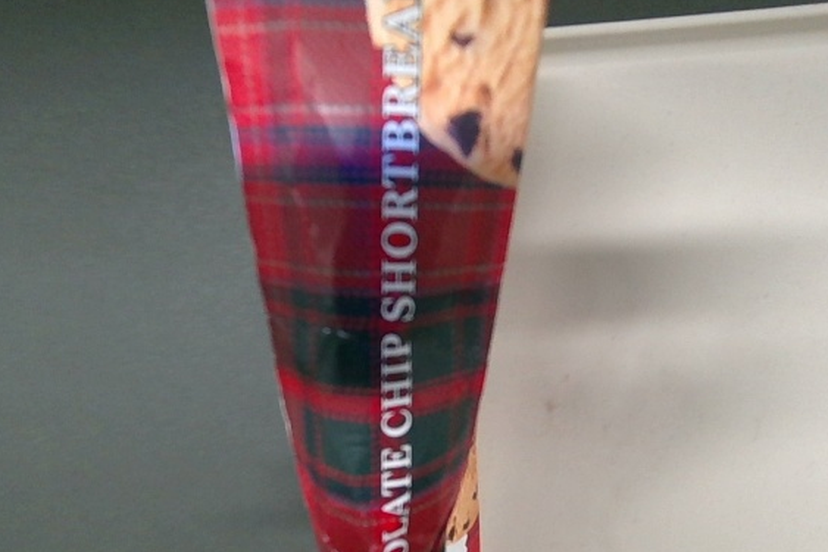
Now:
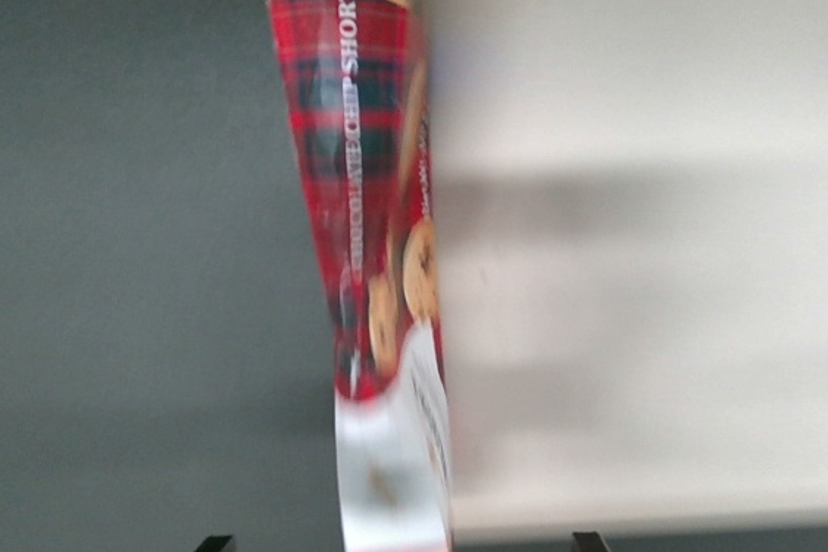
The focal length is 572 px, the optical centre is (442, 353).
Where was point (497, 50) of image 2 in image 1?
[558, 128]
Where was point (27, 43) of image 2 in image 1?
[82, 134]
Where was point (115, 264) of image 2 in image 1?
[153, 350]
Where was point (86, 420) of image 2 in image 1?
[114, 512]
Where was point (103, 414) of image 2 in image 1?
[133, 507]
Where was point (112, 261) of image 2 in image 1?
[150, 347]
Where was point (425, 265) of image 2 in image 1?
moved
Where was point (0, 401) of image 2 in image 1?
[29, 491]
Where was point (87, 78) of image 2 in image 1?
[136, 165]
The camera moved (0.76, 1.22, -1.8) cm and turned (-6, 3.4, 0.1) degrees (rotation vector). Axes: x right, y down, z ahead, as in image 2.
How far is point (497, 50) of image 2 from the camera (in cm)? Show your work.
Same point in image 1: (558, 128)
Lens distortion: small
Corrected for the turn = (558, 128) rotated by (6, -3.4, -0.1) degrees = (527, 58)
Shift in x = 527 - 497 = 30 px
Pixels from centre = 527 - 442 = 85 px
Depth = (focal length · move right - pixels from centre · move ahead) / shift = (572 · 0.76 - 85 · (-1.8)) / 30 = (434.72 - (-153)) / 30 = 587.72 / 30 = 19.6 cm
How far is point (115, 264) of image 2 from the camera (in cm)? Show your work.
Same point in image 1: (153, 350)
Lens distortion: small
Corrected for the turn = (153, 350) rotated by (6, -3.4, -0.1) degrees = (107, 289)
Shift in y = 289 - 264 = 25 px
Pixels from centre = 289 - 353 = -64 px
Depth = (focal length · move down - pixels from centre · move ahead) / shift = (572 · 1.22 - (-64) · (-1.8)) / 25 = (697.84 - 115.2) / 25 = 582.64 / 25 = 23.3 cm
